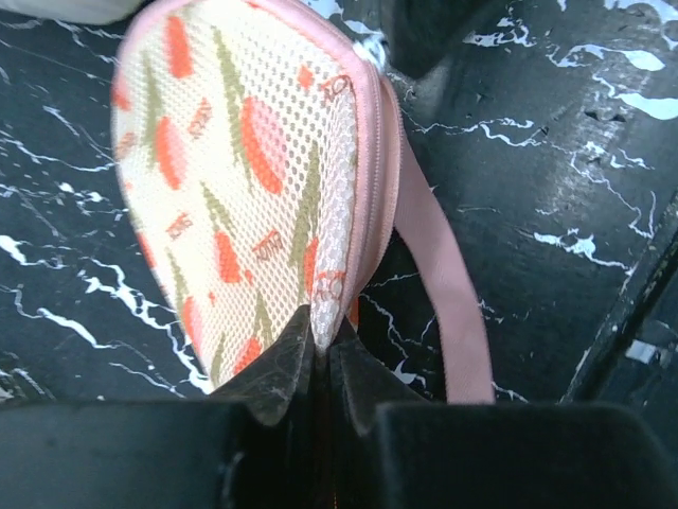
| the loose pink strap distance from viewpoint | 22.6 centimeters |
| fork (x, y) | no fork in this image |
